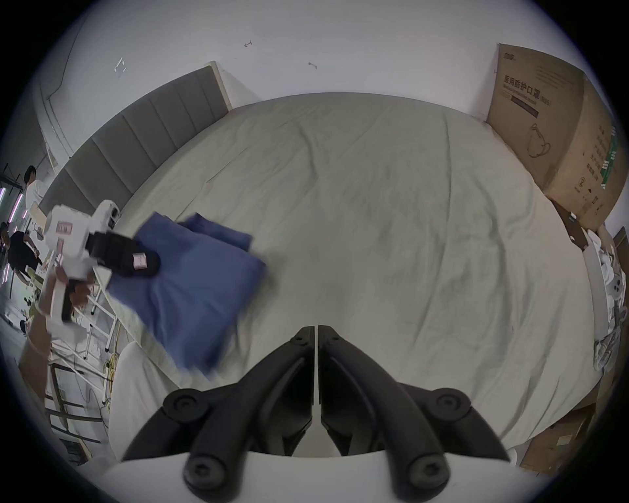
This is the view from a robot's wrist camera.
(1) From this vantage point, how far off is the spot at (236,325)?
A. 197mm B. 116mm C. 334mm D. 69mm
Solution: A
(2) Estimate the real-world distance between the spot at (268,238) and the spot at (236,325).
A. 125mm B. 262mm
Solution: A
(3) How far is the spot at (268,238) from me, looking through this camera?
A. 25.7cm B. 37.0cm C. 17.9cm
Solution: A
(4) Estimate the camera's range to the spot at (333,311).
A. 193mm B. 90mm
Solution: A
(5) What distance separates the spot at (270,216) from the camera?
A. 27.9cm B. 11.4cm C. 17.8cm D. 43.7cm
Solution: A
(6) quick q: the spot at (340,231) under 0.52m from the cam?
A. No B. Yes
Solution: B
